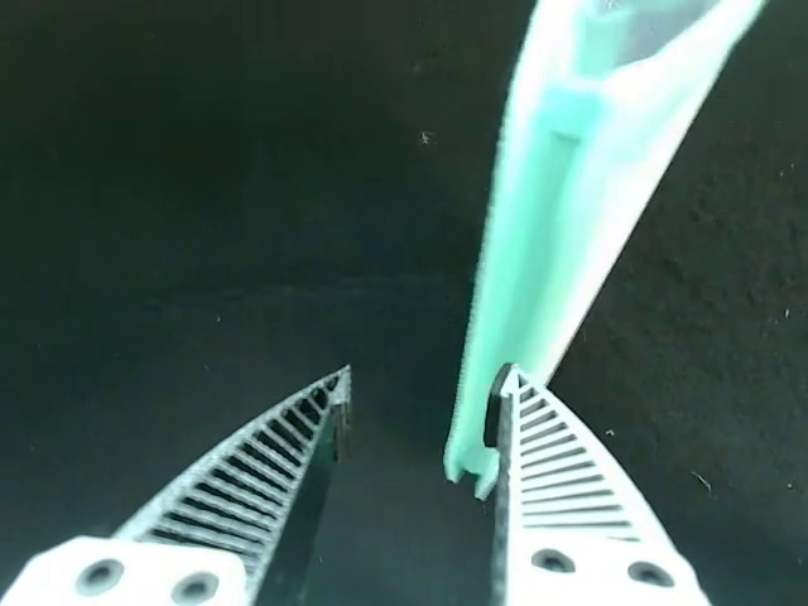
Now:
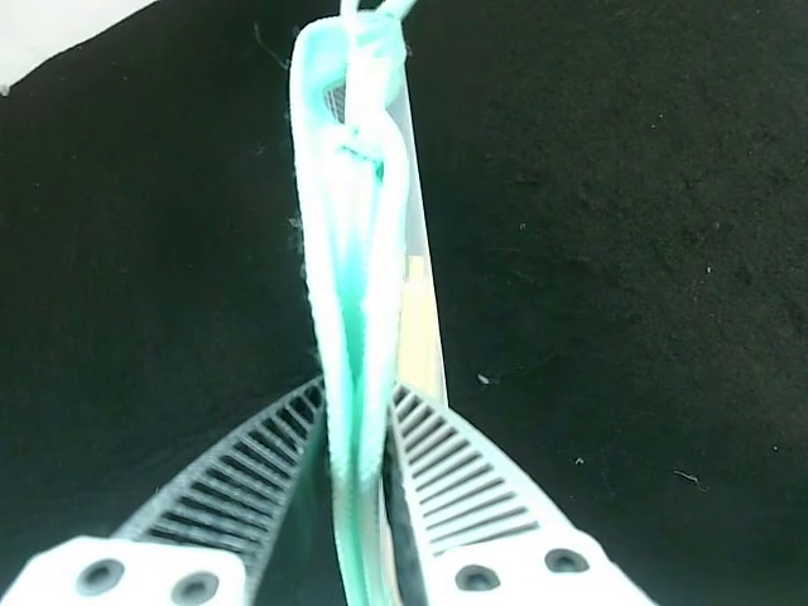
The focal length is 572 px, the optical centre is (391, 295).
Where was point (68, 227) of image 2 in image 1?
[172, 123]
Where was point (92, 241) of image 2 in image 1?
[191, 141]
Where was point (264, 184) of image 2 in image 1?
[362, 136]
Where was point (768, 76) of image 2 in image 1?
out of view
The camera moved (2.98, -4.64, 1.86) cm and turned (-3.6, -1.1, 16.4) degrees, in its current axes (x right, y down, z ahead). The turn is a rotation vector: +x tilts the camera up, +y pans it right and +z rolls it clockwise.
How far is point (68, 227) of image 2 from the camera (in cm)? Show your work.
Match in image 1: (172, 123)
Lens distortion: small
Corrected for the turn = (172, 123) rotated by (3.6, 1.1, -16.4) degrees = (136, 154)
Disparity in y = 154 - 227 = -73 px
Pixels from centre = 154 - 295 = -141 px
Depth = (focal length · move down - pixels from centre · move ahead) / disparity = (572 · (-4.64) - (-141) · 1.86) / (-73) = (-2654.08 - (-262.26)) / (-73) = -2391.82 / (-73) = 32.8 cm
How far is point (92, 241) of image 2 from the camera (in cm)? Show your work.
Match in image 1: (191, 141)
Lens distortion: small
Corrected for the turn = (191, 141) rotated by (3.6, 1.1, -16.4) degrees = (159, 166)
Disparity in y = 166 - 241 = -75 px
Pixels from centre = 166 - 295 = -129 px
Depth = (focal length · move down - pixels from centre · move ahead) / disparity = (572 · (-4.64) - (-129) · 1.86) / (-75) = (-2654.08 - (-239.94)) / (-75) = -2414.14 / (-75) = 32.2 cm
